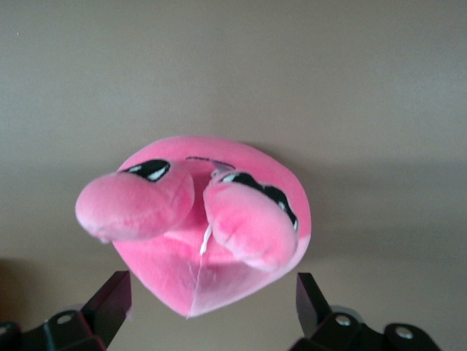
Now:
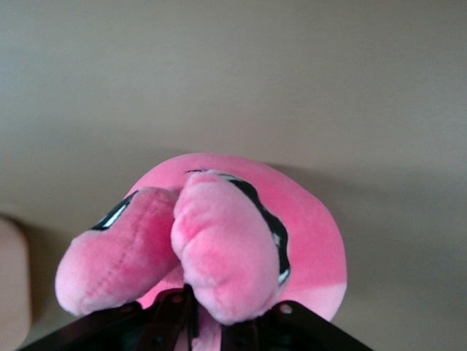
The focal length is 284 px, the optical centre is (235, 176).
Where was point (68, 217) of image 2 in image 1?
[29, 245]
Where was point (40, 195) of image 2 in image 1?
out of view
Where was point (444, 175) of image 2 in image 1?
[357, 145]
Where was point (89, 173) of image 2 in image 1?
[42, 199]
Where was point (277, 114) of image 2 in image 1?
[202, 115]
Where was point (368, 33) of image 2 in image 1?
[266, 31]
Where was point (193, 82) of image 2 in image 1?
[122, 98]
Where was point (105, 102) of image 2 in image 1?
[46, 130]
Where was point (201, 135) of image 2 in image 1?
[138, 146]
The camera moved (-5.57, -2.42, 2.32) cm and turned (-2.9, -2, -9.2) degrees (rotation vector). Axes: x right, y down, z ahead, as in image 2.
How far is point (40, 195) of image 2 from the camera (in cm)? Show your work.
Match in image 1: out of view, so can't triangulate
Estimated depth ≈ 35.6 cm
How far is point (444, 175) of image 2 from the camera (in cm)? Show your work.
Match in image 1: (357, 145)
Lens distortion: small
With the camera's turn undone = (357, 145) rotated by (2.9, 2, 9.2) degrees = (374, 151)
Parallax in x = 374 - 444 = -70 px
Pixels from centre = 374 - 235 = 139 px
Depth = (focal length * move right - pixels from centre * move ahead) / parallax = (284 * (-5.57) - 139 * 2.32) / (-70) = (-1581.88 - 322.48) / (-70) = -1904.36 / (-70) = 27.2 cm
